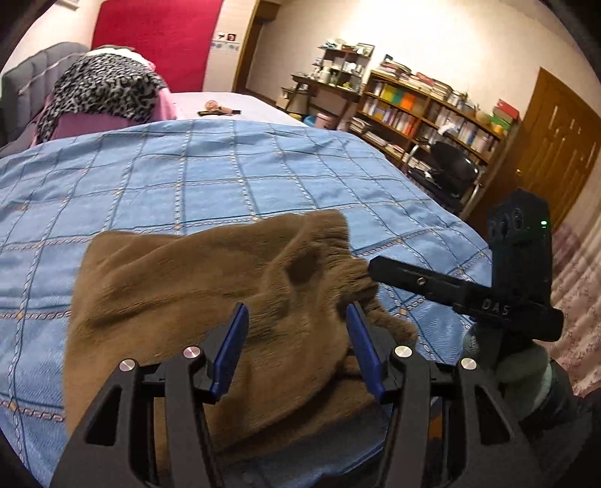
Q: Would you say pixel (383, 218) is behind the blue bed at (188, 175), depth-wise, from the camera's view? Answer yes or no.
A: Yes
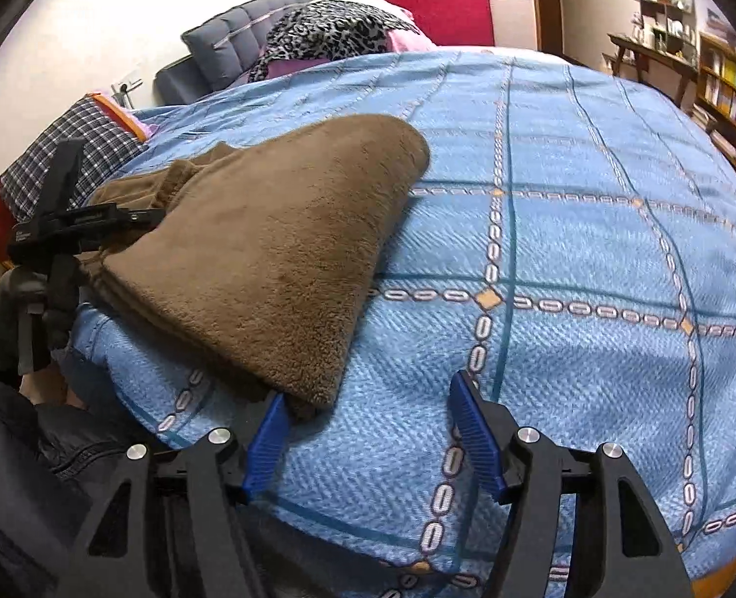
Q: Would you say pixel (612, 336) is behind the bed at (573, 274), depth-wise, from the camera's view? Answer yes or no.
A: No
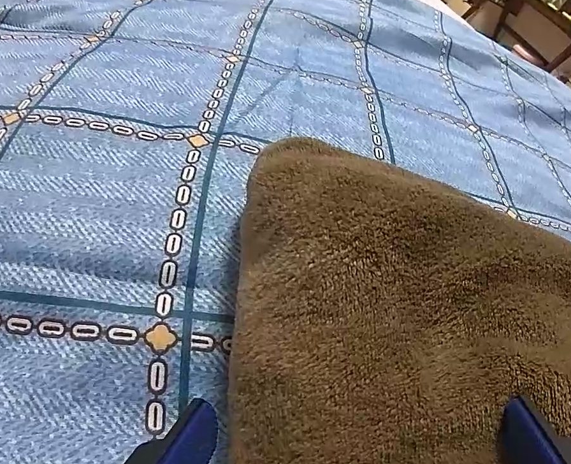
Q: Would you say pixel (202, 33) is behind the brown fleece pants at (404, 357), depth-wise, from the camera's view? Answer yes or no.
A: Yes
